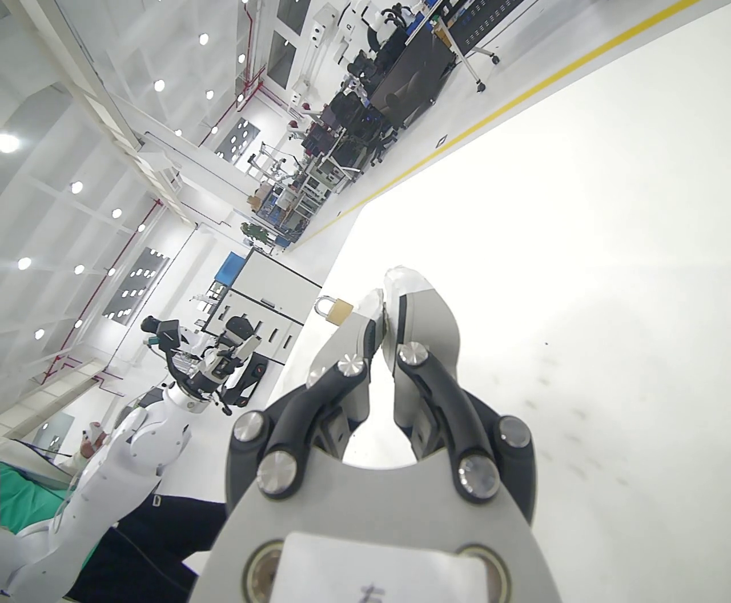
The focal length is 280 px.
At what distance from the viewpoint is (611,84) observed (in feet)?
0.781

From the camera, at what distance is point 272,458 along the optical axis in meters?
0.063

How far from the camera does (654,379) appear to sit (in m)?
0.131

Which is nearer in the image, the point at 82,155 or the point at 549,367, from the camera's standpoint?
the point at 549,367

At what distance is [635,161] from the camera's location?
0.190m

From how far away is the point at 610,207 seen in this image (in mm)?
191

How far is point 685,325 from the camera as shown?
0.130 metres

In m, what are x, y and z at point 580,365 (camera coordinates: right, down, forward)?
(0.122, 0.043, 0.162)

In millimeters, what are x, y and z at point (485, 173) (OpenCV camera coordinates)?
(140, -149, 344)

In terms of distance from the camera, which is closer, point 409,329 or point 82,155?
point 409,329

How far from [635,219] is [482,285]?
115 mm

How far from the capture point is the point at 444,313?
4.04 inches

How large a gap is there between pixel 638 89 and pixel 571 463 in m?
0.294

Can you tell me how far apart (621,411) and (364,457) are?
0.227 m

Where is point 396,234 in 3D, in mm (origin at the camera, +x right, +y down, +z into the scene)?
(42, -100, 480)

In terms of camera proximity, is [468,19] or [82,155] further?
[82,155]

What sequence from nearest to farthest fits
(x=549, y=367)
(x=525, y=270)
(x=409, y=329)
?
(x=409, y=329), (x=549, y=367), (x=525, y=270)

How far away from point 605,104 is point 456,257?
19.0 centimetres

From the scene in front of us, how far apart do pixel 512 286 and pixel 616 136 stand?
146 mm

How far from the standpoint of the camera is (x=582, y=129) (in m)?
0.245

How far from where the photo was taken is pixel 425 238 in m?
0.390

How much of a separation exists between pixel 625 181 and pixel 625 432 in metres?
0.169

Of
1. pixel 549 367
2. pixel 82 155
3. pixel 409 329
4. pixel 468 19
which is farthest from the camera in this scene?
pixel 82 155
